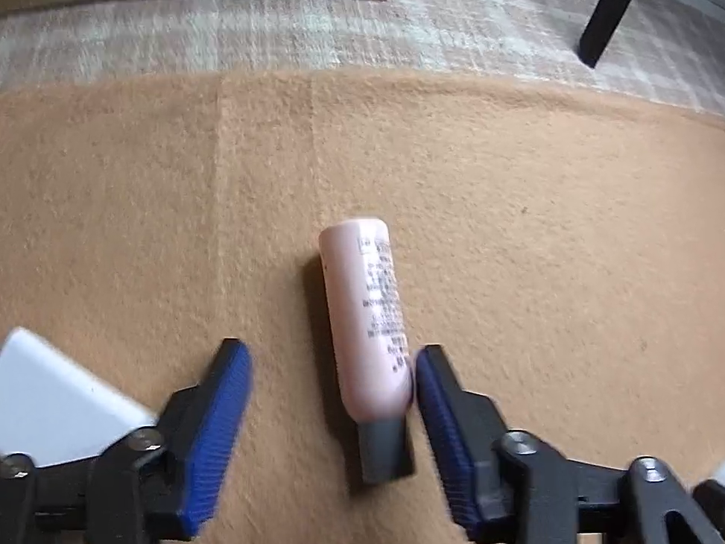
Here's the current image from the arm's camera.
<question>Would a 50 millimetres slot accommodate the pink tube widthwise? Write 1 for yes and 0 for no.</question>
<answer>1</answer>
<question>What distance separates the pink tube from the camera, in millimetres?</question>
<answer>116 millimetres.</answer>
